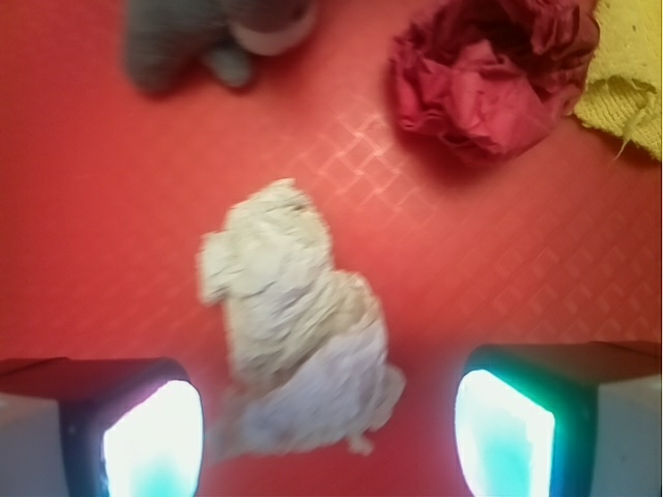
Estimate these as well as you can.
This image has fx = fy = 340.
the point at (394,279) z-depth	109 millimetres
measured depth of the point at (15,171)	120 millimetres
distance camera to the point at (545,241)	103 millimetres
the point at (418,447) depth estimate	110 millimetres
